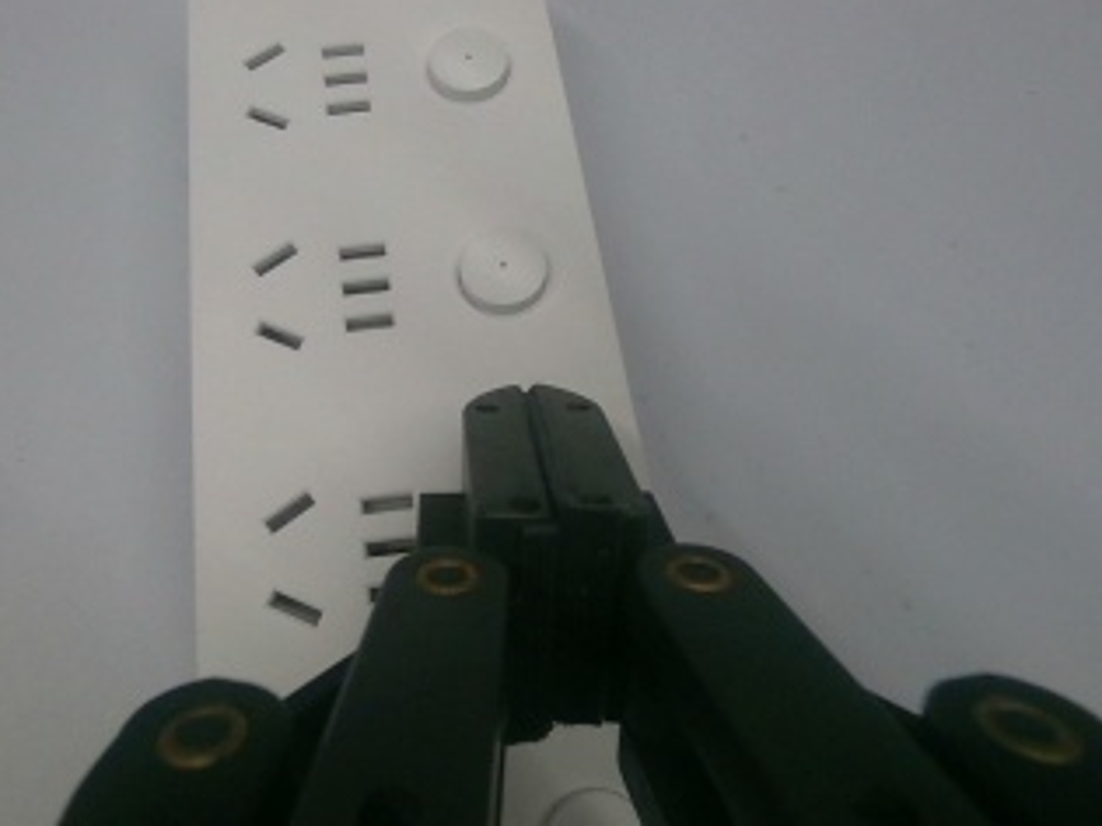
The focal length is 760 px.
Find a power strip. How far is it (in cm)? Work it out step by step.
Position in the image: (400, 292)
Endpoints: (192, 340), (612, 333)
Size in the image = sqrt((612 - 192)^2 + (340 - 333)^2) = 420 px
Real size: about 6.5 cm
Distance from the camera = focal length * real size / size in the image = 760 * 6.5 / 420 = 11.8 cm
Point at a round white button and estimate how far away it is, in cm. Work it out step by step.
Position in the image: (467, 57)
Endpoints: (428, 64), (509, 64)
Size in the image = 509 - 428 = 81 px
Real size: about 1.4 cm
Distance from the camera = focal length * real size / size in the image = 760 * 1.4 / 81 = 13.1 cm
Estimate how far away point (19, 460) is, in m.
0.144
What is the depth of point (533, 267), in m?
0.120
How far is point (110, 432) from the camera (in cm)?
14.6
